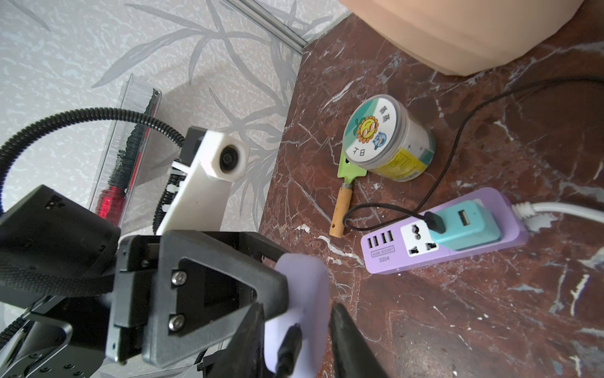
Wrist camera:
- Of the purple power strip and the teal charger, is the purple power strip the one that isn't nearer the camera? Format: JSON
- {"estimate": "yes"}
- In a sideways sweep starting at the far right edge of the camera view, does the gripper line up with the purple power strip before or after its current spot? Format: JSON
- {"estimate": "before"}
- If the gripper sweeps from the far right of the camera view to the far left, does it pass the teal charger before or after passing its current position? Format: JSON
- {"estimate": "before"}
